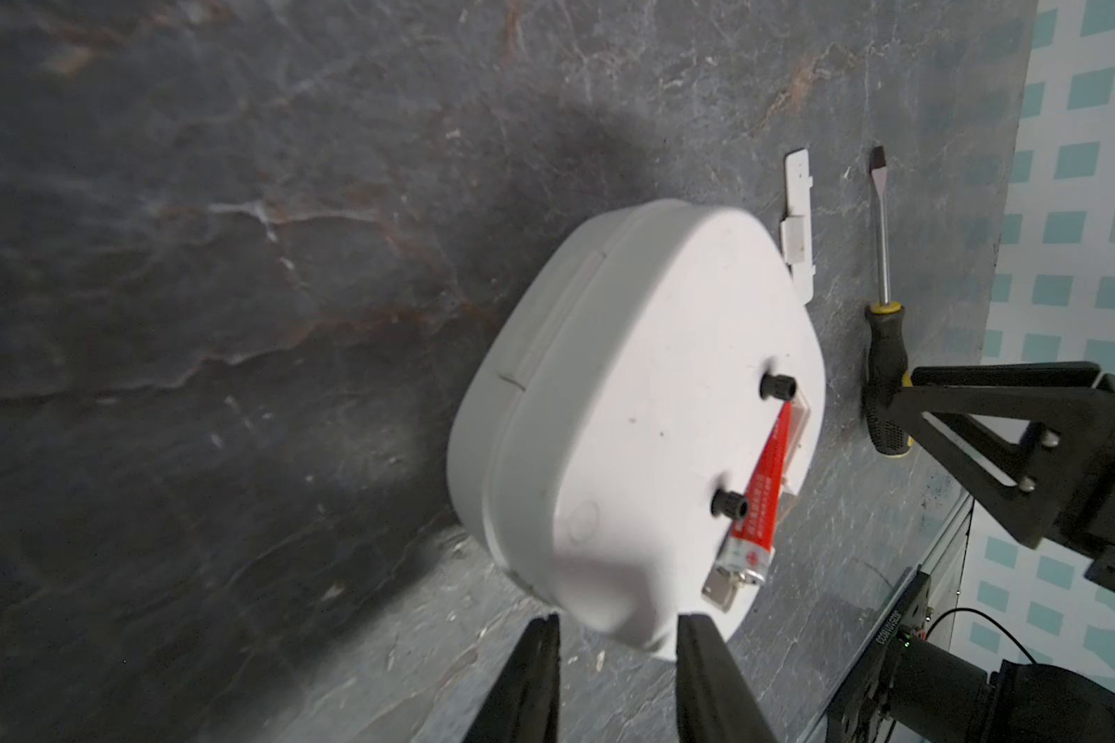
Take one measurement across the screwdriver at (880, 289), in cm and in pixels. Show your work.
Real span ≈ 15.5 cm
Edge pixels: (873, 147), (889, 456)
Apparent span = √((889 - 873)² + (456 - 147)²) = 309 px
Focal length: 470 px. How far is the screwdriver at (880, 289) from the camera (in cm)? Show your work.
Depth = focal length × real span / apparent span = 470 × 15.5 / 309 = 23.6 cm
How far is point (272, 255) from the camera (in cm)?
7.7
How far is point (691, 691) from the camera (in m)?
0.07
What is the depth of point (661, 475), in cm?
9.2
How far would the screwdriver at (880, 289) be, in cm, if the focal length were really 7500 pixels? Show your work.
Depth = focal length × real span / apparent span = 7500 × 15.5 / 309 = 376.2 cm
